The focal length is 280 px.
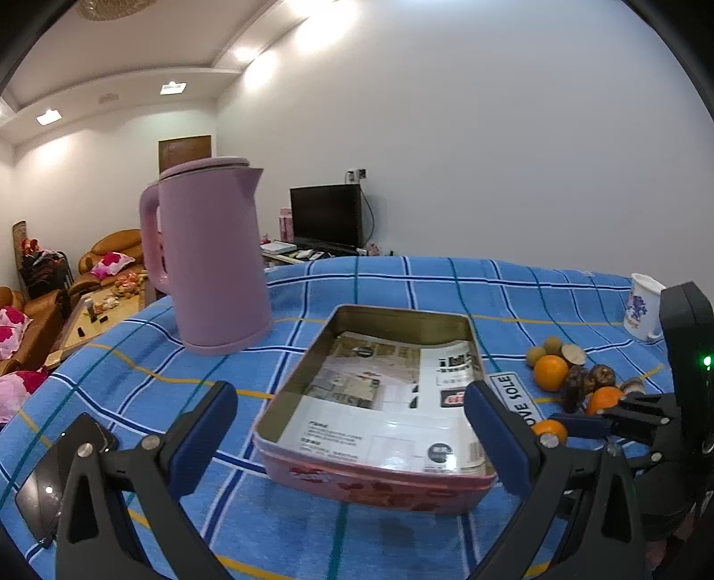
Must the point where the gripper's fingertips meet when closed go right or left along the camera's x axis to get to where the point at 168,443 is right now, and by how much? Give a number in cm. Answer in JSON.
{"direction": "left", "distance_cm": 5.5}

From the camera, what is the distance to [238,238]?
0.283 metres

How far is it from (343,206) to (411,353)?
1677mm

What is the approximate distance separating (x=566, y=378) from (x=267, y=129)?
3.102m

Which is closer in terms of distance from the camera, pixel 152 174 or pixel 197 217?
pixel 197 217

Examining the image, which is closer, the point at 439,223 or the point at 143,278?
the point at 439,223

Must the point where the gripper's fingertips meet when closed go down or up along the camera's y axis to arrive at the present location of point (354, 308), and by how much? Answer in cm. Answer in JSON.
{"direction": "up", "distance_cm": 3.0}

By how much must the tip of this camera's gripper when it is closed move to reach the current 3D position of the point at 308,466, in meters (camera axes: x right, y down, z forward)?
(-0.023, 0.056, 0.002)

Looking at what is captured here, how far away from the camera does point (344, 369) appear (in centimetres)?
27.4

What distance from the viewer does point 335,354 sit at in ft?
0.980

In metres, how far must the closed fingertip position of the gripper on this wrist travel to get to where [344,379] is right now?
0.134

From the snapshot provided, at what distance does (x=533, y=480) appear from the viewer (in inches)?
2.03

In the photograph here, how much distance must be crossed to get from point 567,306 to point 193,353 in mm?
576

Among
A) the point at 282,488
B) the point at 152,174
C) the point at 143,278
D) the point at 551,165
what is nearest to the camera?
the point at 282,488

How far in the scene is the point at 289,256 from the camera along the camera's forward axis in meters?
2.085

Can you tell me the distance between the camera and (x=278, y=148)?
233.0 centimetres

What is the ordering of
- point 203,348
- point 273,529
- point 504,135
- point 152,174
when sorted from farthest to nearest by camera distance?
1. point 152,174
2. point 504,135
3. point 203,348
4. point 273,529

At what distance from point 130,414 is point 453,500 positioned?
285 mm

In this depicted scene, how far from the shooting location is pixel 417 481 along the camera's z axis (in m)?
0.120

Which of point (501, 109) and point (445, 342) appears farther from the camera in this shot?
point (501, 109)

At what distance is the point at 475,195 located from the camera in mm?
1284

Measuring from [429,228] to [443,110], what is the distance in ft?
2.436

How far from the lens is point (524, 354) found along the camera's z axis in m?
0.280

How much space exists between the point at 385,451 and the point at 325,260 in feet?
1.088

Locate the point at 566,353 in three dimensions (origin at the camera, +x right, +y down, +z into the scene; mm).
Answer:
(233, 52, 221)

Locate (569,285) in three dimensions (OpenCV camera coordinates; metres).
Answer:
(0.395, -0.035, 0.372)

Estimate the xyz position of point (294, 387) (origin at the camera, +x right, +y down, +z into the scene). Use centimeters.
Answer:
(-4.4, 6.5, 20.7)
